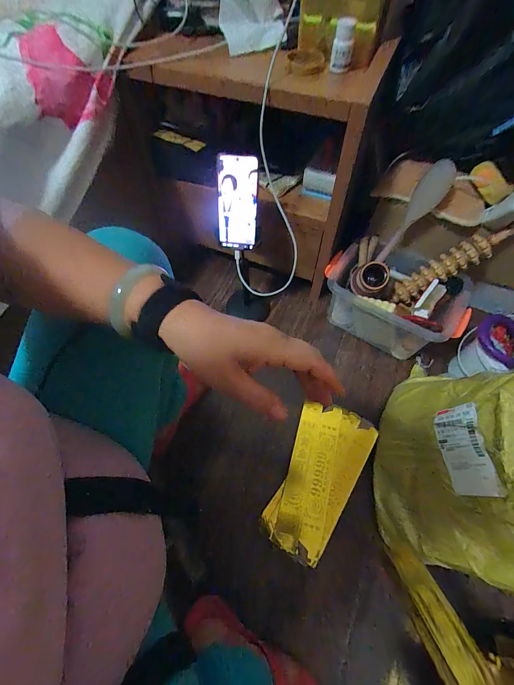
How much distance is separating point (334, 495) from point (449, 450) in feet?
0.70

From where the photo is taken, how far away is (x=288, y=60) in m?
0.45

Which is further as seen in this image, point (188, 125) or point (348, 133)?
point (188, 125)

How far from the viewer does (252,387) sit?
221 mm

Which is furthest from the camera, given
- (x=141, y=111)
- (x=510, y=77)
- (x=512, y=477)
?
(x=141, y=111)

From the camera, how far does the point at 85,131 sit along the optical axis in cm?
50.2

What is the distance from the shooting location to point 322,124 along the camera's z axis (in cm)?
50.6

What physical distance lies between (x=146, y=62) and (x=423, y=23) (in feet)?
1.41

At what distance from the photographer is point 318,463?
0.57 meters

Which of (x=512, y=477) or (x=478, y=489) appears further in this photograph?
(x=478, y=489)

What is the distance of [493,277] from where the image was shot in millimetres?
686

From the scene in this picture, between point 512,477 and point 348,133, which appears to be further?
point 348,133

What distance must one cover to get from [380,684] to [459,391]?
1.590 ft

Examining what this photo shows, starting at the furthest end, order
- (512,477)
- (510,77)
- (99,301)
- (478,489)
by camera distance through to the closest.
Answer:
(510,77)
(478,489)
(512,477)
(99,301)

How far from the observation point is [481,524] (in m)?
0.40

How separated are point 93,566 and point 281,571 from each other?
0.42 m

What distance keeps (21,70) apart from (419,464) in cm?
87.1

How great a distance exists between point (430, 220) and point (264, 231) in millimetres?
343

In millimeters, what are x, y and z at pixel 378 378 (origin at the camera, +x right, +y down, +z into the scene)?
(288, 84, 691)

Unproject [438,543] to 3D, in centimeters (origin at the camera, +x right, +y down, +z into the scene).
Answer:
(27.9, 30.9, 44.9)

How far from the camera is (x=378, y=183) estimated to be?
26.17 inches

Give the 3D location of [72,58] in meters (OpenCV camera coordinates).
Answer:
(-0.290, -0.447, 0.460)

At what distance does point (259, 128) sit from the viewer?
529 millimetres
